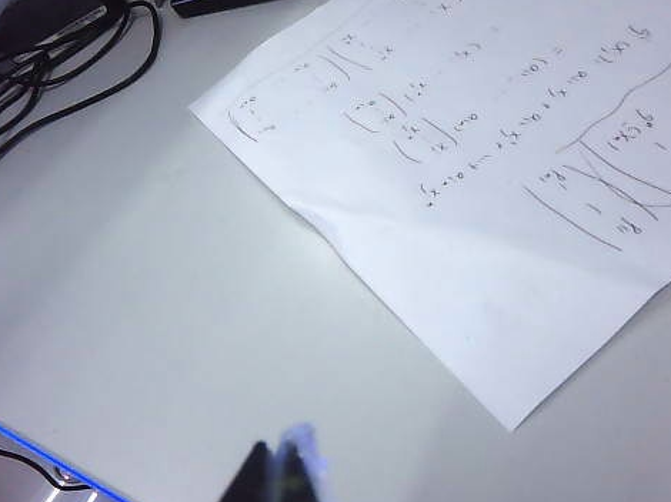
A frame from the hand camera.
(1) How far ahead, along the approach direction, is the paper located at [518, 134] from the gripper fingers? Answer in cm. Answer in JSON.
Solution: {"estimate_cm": 19.0}
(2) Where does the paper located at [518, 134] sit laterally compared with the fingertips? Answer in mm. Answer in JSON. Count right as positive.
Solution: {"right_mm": 83}
